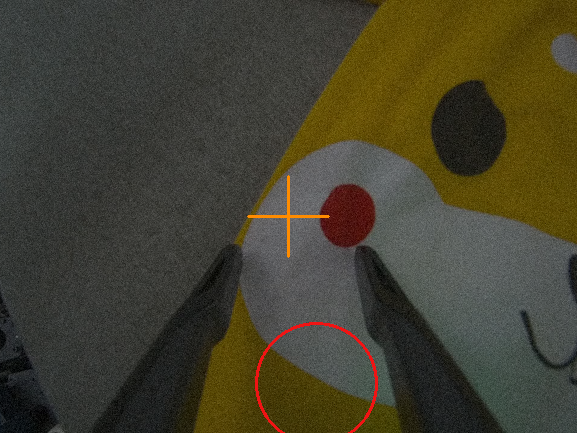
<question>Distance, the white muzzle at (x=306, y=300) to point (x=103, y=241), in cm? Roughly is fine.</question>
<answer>10 cm</answer>
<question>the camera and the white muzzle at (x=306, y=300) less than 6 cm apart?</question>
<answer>no</answer>
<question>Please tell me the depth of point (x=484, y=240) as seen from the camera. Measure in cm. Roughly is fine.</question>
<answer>10 cm</answer>
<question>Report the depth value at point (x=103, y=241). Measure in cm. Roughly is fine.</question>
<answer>14 cm</answer>
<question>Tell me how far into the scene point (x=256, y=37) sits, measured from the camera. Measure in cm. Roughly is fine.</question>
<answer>14 cm</answer>
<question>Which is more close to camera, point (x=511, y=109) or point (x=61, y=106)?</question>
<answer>point (x=511, y=109)</answer>
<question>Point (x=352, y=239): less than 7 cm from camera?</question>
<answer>no</answer>
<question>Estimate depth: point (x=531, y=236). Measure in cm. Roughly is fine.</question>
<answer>10 cm</answer>
